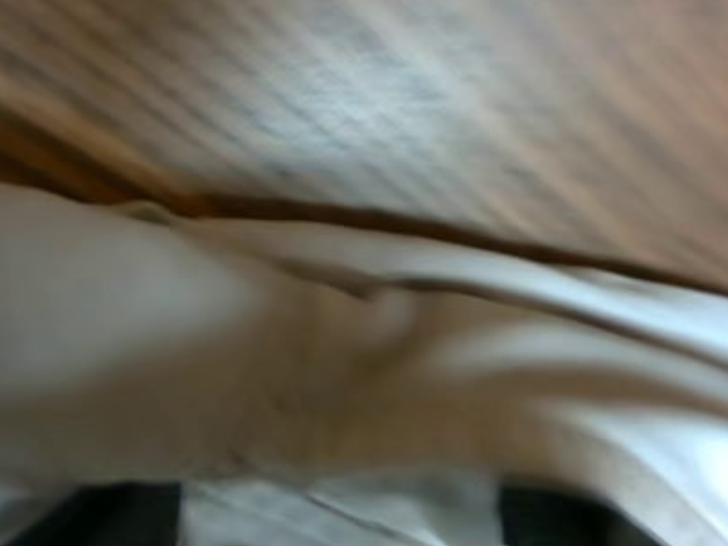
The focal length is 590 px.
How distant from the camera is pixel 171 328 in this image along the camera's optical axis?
0.098 meters

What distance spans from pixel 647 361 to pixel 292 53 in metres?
0.101

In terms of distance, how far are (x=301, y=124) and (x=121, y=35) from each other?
3.2 centimetres

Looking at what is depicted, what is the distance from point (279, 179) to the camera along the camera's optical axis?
107 mm

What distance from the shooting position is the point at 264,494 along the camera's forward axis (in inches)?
4.41

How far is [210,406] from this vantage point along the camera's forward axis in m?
0.102

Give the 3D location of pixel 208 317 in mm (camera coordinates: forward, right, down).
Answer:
(99, -26, 7)

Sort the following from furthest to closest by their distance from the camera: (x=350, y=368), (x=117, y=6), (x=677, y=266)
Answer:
(x=677, y=266) > (x=350, y=368) > (x=117, y=6)

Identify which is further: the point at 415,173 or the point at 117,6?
the point at 415,173

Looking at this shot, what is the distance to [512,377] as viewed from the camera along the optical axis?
12.1 centimetres

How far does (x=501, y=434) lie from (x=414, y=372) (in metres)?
0.023

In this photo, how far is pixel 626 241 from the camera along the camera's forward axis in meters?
0.132

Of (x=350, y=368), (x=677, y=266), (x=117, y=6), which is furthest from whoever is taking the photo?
(x=677, y=266)

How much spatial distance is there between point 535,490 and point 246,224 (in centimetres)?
6.4

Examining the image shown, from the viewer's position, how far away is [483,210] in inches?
4.71

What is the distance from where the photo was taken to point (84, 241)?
92mm

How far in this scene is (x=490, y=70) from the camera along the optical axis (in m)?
0.109

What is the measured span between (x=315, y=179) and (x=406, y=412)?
47mm

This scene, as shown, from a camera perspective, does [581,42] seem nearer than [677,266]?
Yes

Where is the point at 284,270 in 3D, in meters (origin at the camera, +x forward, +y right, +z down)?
(0.107, -0.014, -0.001)

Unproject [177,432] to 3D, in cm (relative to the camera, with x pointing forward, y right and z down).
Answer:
(10.1, -3.2, 2.7)

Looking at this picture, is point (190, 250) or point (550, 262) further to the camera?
point (550, 262)

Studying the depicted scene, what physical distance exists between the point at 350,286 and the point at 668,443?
0.086 meters
